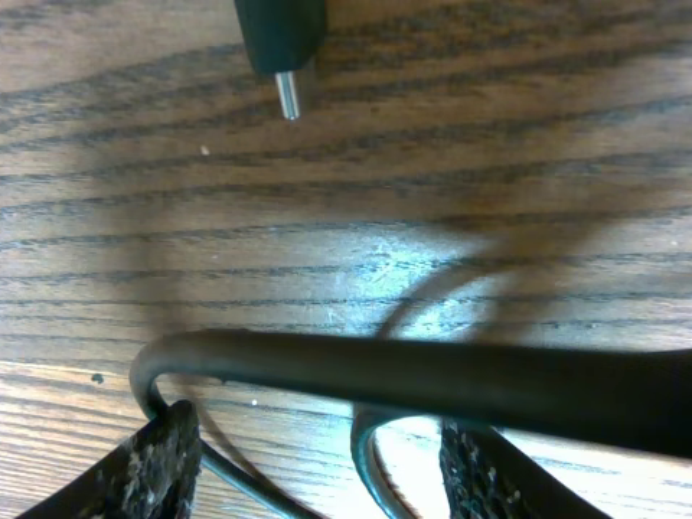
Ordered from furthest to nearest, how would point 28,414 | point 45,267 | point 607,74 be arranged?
point 28,414, point 45,267, point 607,74

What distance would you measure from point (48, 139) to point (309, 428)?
0.08m

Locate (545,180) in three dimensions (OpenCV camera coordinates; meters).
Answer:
(0.026, -0.010, 0.063)

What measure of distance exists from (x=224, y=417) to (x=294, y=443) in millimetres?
18

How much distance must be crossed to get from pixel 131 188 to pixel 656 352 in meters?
0.09

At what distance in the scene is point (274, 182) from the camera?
6.8 centimetres

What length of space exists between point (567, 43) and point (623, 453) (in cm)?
8.2

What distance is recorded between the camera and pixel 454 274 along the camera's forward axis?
7.4 centimetres

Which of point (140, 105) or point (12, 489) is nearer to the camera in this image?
point (140, 105)

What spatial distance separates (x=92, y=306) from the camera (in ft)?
0.29

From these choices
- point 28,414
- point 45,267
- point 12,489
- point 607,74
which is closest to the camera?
point 607,74

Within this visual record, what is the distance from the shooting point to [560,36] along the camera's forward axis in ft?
0.17

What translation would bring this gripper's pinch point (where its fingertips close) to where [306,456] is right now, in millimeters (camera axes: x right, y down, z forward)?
(-5, 13, 17)

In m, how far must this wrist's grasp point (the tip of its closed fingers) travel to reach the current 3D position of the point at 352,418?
0.008

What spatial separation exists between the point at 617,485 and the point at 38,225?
0.416 feet

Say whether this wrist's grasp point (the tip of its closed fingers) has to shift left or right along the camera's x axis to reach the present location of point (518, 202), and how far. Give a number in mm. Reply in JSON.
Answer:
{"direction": "right", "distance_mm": 29}

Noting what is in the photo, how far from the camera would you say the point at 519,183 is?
0.06m

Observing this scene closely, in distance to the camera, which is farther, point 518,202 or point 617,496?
point 617,496

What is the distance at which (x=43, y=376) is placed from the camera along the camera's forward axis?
107 mm

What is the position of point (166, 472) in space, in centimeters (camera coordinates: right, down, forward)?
(-3.0, 3.5, 7.5)

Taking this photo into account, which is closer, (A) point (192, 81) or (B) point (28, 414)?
(A) point (192, 81)

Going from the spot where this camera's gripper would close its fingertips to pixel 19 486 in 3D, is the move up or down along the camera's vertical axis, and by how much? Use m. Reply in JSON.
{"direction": "down", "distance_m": 0.041}

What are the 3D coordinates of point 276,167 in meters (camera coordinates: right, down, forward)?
(-0.010, -0.013, 0.067)

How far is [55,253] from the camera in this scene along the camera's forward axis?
83 mm

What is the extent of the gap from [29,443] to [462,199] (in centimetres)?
13.8

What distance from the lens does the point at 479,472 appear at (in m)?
0.07

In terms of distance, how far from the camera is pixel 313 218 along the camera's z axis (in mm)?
71
